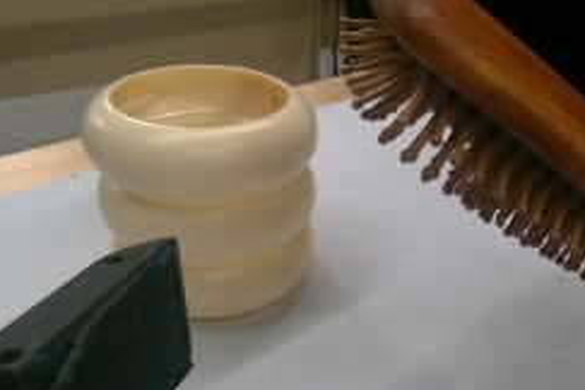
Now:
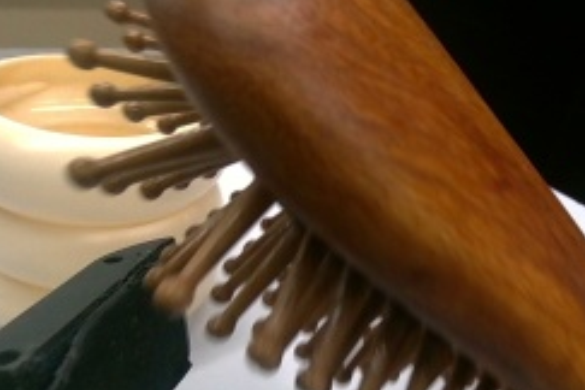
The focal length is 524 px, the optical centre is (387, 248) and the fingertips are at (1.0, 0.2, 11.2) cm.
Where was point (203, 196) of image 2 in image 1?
[299, 175]
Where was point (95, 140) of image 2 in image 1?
[212, 129]
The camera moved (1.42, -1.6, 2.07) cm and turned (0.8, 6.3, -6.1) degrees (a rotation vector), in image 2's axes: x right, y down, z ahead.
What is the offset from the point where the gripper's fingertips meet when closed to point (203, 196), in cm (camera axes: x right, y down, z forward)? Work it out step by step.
In image 1: (299, 175)
Lens distortion: small
Without the rotation = (299, 175) rotated by (-0.8, -6.3, 6.1) degrees = (247, 169)
Disparity in x = 247 - 203 = 44 px
Pixels from centre = 247 - 387 = -140 px
Depth = (focal length · move right - pixels from centre · move ahead) / disparity = (524 · 1.42 - (-140) · 2.07) / 44 = (744.08 - (-289.8)) / 44 = 1033.88 / 44 = 23.5 cm
Right of the camera = (x - centre x) · depth / focal length = (203 - 387) · 23.5 / 524 = -8.3 cm
Down from the camera = (y - centre y) · depth / focal length = (196 - 248) · 23.5 / 524 = -2.3 cm
From the fingertips = (right, down, depth) - fingertips = (-8.3, -2.3, 23.5) - (1.0, 0.2, 11.2) = (-9.3, -2.5, 12.3) cm
Between the fingers? no
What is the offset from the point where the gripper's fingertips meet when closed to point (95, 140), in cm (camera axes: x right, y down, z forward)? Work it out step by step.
In image 1: (212, 129)
Lens distortion: small
Without the rotation = (212, 129) rotated by (-0.8, -6.3, 6.1) degrees = (160, 110)
Disparity in x = 160 - 95 = 65 px
Pixels from centre = 160 - 387 = -227 px
Depth = (focal length · move right - pixels from centre · move ahead) / disparity = (524 · 1.42 - (-227) · 2.07) / 65 = (744.08 - (-469.89)) / 65 = 1213.97 / 65 = 18.7 cm
Right of the camera = (x - centre x) · depth / focal length = (95 - 387) · 18.7 / 524 = -10.4 cm
Down from the camera = (y - centre y) · depth / focal length = (140 - 248) · 18.7 / 524 = -3.9 cm
From the fingertips = (right, down, depth) - fingertips = (-10.4, -3.9, 18.7) - (1.0, 0.2, 11.2) = (-11.4, -4.1, 7.5) cm
Between the fingers? no
